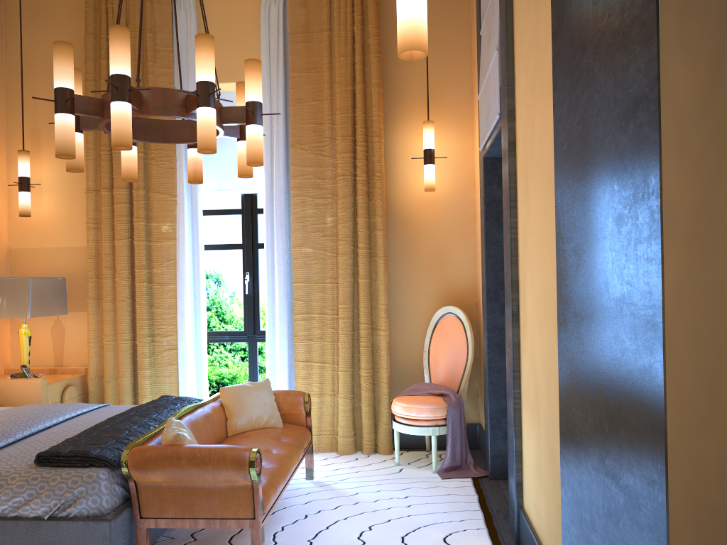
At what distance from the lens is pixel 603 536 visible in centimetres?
107

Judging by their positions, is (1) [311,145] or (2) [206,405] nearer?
(2) [206,405]

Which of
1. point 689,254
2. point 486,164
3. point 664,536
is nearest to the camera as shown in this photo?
point 689,254

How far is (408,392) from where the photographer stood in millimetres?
4633

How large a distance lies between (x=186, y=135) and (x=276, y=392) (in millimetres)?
1772

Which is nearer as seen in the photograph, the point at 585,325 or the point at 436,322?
the point at 585,325

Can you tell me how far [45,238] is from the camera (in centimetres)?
528

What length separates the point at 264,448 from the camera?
3.60m

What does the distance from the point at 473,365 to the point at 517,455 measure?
189 cm

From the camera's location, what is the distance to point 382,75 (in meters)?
5.07

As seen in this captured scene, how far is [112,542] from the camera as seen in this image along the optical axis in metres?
2.71

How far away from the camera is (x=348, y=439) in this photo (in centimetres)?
487

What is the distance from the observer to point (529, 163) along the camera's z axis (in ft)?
9.16

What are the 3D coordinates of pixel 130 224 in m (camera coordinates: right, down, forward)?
(-1.87, -0.49, 5.05)

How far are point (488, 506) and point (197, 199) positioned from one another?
3192 millimetres

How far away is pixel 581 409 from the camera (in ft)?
3.89

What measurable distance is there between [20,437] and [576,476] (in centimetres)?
308

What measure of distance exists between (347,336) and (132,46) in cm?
287

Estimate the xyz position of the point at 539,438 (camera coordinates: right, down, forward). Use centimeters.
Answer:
(76, 66, 271)

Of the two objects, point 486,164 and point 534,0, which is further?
point 486,164

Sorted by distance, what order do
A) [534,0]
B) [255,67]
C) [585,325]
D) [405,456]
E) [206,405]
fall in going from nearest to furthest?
[585,325], [534,0], [255,67], [206,405], [405,456]

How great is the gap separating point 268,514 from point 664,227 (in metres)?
2.58

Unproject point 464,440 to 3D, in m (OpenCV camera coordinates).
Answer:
(0.72, 1.10, 4.46)
